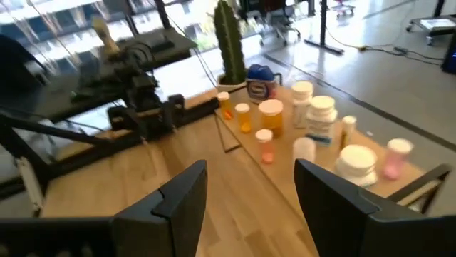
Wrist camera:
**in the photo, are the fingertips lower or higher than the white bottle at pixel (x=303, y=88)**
lower

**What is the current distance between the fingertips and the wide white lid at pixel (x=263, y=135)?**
27.8 centimetres

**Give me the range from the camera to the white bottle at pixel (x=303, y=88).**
42.3 centimetres

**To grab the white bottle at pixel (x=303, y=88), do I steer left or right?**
right

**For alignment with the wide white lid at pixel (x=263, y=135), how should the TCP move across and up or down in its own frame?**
right: 4.1 centimetres, then down: 8.9 centimetres

